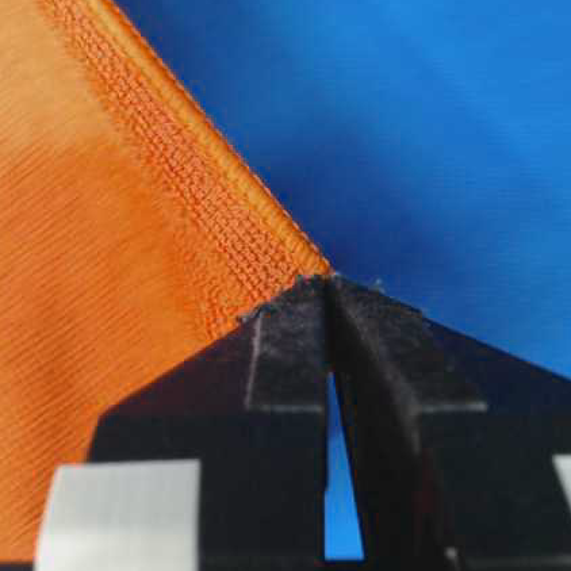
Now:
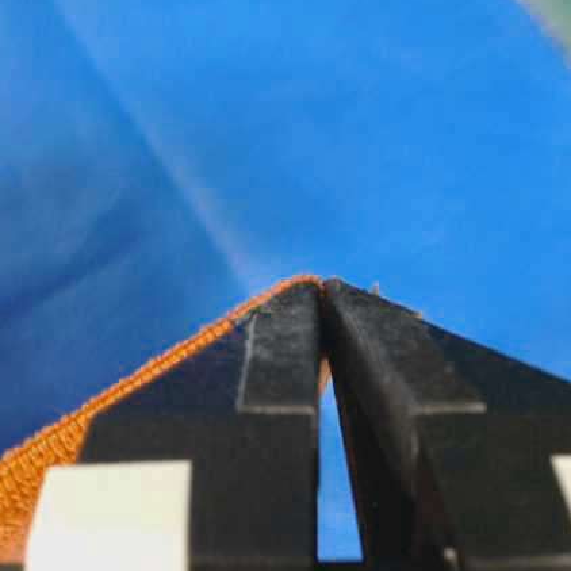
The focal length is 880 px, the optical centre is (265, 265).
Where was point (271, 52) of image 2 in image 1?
out of view
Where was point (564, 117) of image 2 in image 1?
out of view
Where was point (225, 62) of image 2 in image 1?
out of view
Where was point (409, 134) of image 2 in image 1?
out of view
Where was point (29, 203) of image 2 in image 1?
out of view
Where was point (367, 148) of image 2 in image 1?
out of view
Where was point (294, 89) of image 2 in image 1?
out of view
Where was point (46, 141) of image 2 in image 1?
out of view
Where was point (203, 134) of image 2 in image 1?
out of view
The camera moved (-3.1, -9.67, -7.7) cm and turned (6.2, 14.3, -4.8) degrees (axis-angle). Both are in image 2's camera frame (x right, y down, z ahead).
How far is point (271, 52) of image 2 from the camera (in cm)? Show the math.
In image 1: out of view, so can't triangulate
Estimated depth ≈ 34.2 cm
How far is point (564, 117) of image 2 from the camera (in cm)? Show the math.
In image 1: out of view, so can't triangulate
Estimated depth ≈ 35.1 cm
